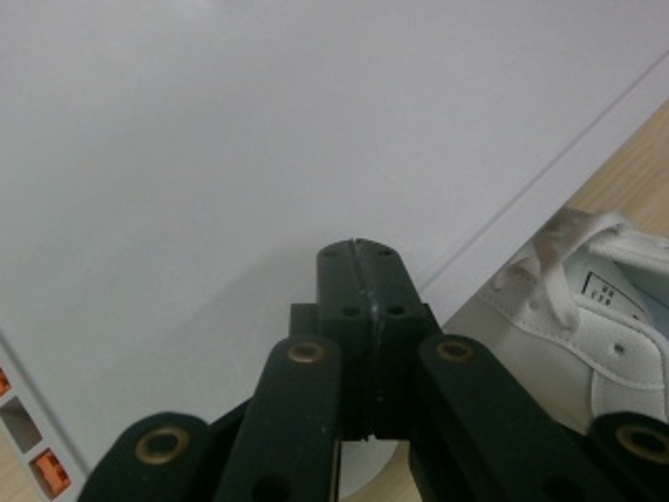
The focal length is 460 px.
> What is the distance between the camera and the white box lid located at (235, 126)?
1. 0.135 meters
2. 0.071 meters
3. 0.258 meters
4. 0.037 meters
1.
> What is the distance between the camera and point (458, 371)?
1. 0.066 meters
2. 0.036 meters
1.
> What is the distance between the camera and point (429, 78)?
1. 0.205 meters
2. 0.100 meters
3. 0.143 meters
3.
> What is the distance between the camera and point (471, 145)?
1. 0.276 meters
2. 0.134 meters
2.
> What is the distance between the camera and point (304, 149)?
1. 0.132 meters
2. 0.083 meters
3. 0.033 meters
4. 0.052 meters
1.
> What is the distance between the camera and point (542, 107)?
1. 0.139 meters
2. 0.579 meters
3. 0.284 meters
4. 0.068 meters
1.
